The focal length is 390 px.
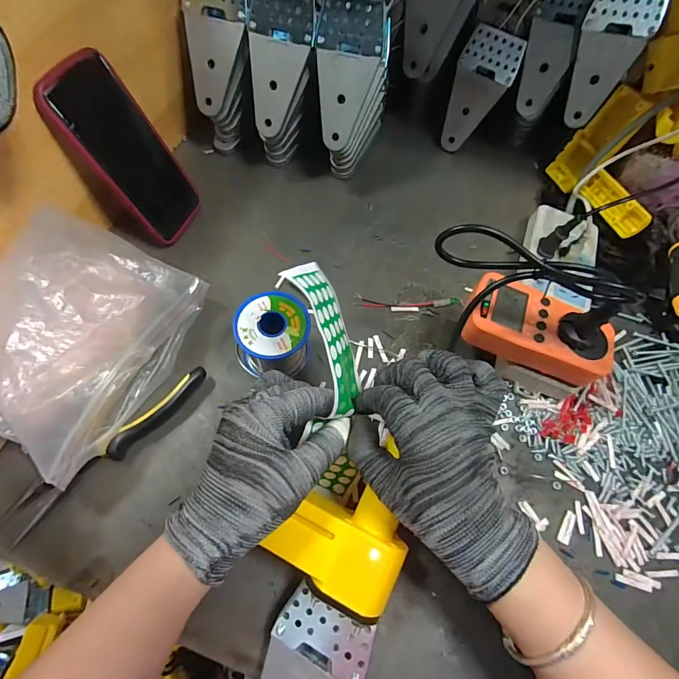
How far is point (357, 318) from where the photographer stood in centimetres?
42.1

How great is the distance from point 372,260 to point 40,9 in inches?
13.91

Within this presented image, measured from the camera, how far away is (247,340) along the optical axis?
334 mm

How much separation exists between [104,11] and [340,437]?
0.436 m

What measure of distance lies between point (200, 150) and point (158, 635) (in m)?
0.515

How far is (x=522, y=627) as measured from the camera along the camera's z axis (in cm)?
23.2

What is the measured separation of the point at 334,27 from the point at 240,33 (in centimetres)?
10.5

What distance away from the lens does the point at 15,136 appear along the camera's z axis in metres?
0.319

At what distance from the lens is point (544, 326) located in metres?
0.343

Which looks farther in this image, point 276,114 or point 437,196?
point 437,196

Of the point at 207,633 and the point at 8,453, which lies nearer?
the point at 207,633

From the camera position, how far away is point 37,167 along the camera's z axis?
340mm

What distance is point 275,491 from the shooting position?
0.239m

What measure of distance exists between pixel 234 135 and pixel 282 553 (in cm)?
48.8

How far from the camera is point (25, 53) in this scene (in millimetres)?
308

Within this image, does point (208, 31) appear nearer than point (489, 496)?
No

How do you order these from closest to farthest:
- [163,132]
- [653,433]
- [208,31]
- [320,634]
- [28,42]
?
1. [320,634]
2. [28,42]
3. [653,433]
4. [208,31]
5. [163,132]

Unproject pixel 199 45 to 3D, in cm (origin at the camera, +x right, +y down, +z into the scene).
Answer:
(-15.3, -32.2, 42.8)

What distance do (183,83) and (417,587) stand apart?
1.990 ft

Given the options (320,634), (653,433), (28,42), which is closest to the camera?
(320,634)

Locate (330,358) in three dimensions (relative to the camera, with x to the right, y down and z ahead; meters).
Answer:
(-0.006, 0.013, 0.259)

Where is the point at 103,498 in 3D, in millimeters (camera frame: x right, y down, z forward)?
(-198, 134, 328)

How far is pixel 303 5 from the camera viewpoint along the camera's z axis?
0.393 metres
